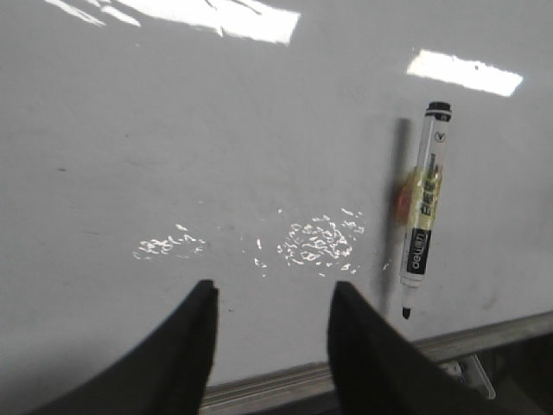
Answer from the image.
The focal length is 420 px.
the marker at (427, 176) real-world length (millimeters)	135
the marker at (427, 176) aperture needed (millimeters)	15
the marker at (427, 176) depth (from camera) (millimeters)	261
